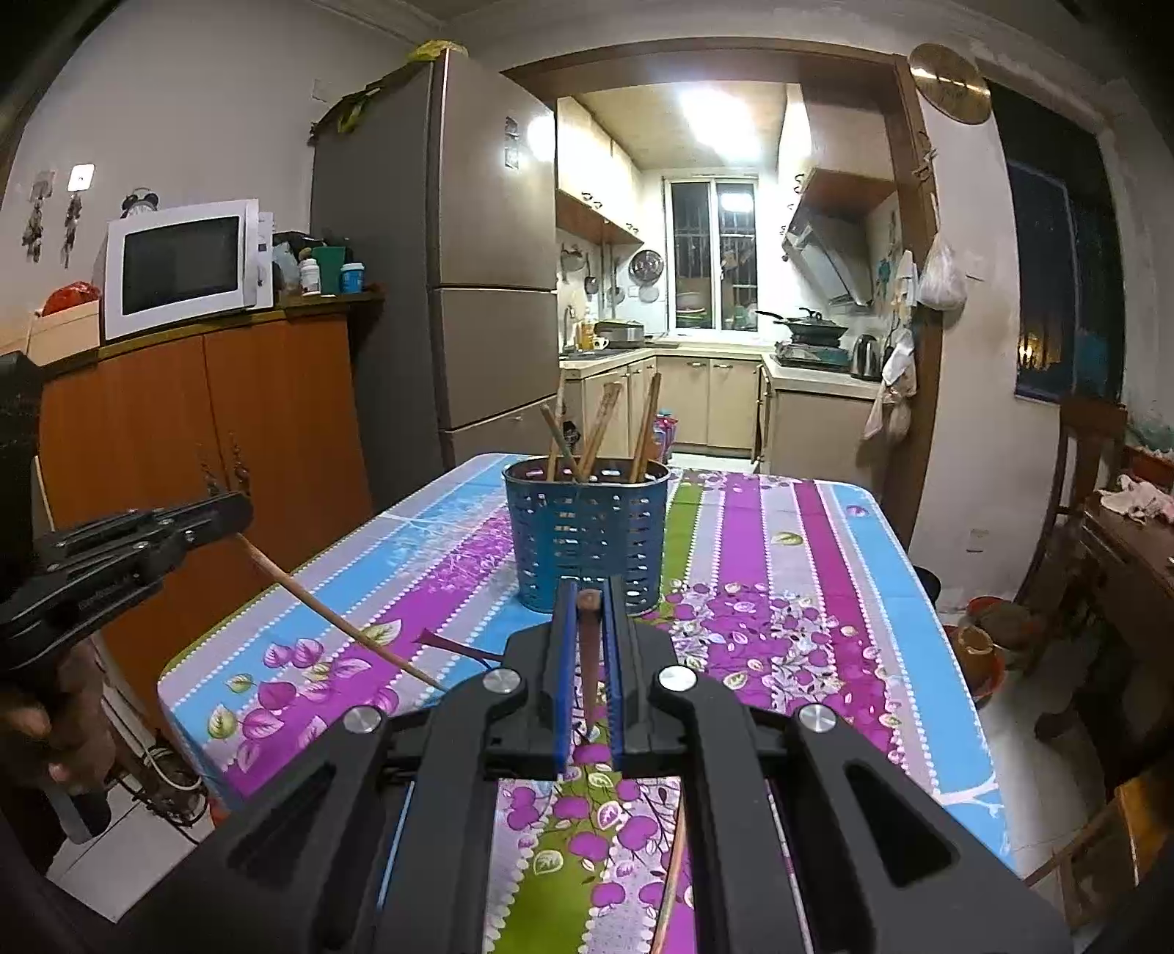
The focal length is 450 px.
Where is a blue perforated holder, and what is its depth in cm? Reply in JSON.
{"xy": [593, 531], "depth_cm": 40.1}
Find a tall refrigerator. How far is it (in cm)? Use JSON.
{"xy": [438, 190], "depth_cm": 84.8}
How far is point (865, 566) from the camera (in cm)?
48.2
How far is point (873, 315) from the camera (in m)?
1.813
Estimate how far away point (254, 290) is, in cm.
66.0
